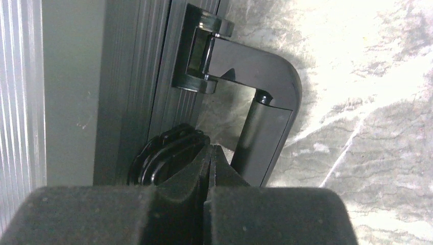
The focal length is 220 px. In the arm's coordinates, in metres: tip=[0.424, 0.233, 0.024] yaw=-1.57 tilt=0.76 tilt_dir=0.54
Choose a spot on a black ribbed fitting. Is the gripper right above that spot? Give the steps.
Black ribbed fitting: at (164, 161)
Spot straight below the gripper: (220, 143)
Error right in the image ≈ -0.003 m
Error up in the image ≈ 0.009 m (measured parallel to the ground, though from here the point appears below the landing spot)
Image right, in the arm's axes = (cos(yaw), sin(yaw)) = (cos(-1.57), sin(-1.57)) = (0.001, -1.000)
Image up, in the arm's axes = (-sin(yaw), cos(yaw)) = (1.000, 0.001)
Move = error right × image right + error up × image up = -0.003 × (0.001, -1.000) + 0.009 × (1.000, 0.001) = (0.009, 0.003) m
Goal = tip + move = (0.424, 0.233) + (0.009, 0.003) = (0.433, 0.236) m
Length of the move = √(0.009² + 0.003²) = 0.009 m
Lined up (within 0.02 m)? 0.009 < 0.02, so yes
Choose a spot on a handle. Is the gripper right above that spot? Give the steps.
Handle: at (266, 107)
Spot straight below the gripper: (220, 143)
Error right in the image ≈ 0.038 m
Error up in the image ≈ 0.033 m
Image right, in the arm's axes = (cos(yaw), sin(yaw)) = (cos(-1.57), sin(-1.57)) = (0.001, -1.000)
Image up, in the arm's axes = (-sin(yaw), cos(yaw)) = (1.000, 0.001)
Move = error right × image right + error up × image up = 0.038 × (0.001, -1.000) + 0.033 × (1.000, 0.001) = (0.033, -0.038) m
Goal = tip + move = (0.424, 0.233) + (0.033, -0.038) = (0.457, 0.195) m
Length of the move = √(0.033² + (-0.038)²) = 0.050 m
Lined up (within 0.02 m)? 0.050 ≥ 0.02, so no
